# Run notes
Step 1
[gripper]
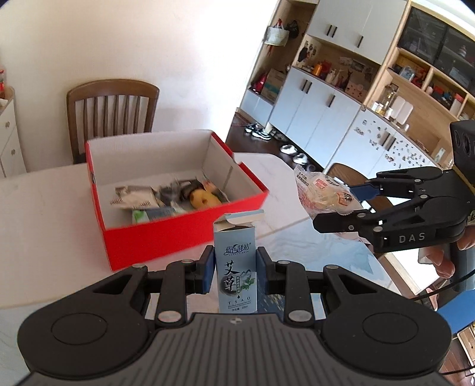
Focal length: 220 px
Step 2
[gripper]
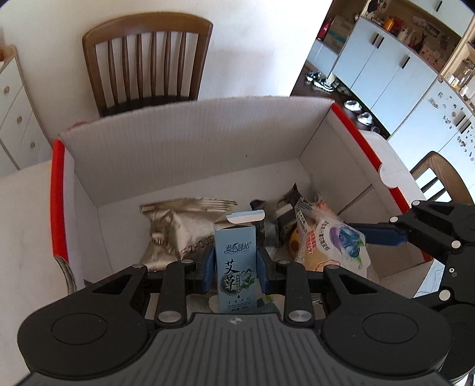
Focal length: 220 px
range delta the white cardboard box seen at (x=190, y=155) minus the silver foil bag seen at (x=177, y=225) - 1.2 inches
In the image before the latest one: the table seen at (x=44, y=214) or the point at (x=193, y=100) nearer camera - the table seen at (x=44, y=214)
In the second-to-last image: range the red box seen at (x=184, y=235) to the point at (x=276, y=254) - 7.7 inches
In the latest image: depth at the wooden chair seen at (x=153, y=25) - 21.5 inches
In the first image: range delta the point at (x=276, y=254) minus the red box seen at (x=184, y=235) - 4.0 inches
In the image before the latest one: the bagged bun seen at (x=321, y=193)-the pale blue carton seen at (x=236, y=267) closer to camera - the pale blue carton
